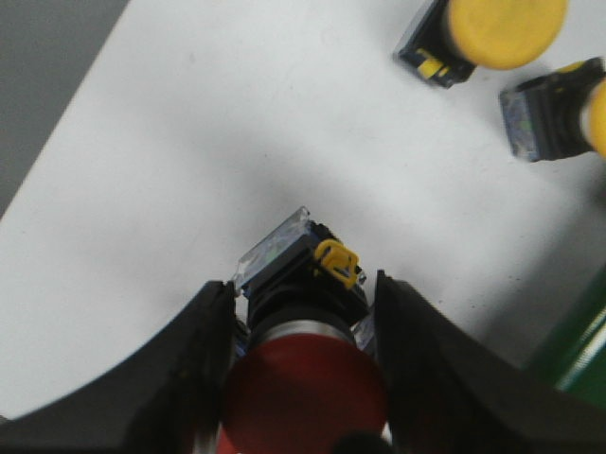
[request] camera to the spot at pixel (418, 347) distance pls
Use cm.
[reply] 9.7 cm
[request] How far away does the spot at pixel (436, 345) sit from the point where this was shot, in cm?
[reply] 8.8 cm
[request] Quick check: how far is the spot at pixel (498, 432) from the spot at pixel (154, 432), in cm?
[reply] 4.8 cm
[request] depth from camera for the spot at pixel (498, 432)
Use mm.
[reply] 63 mm
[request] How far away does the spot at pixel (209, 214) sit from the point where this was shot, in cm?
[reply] 23.3 cm
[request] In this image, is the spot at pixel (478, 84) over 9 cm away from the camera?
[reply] yes
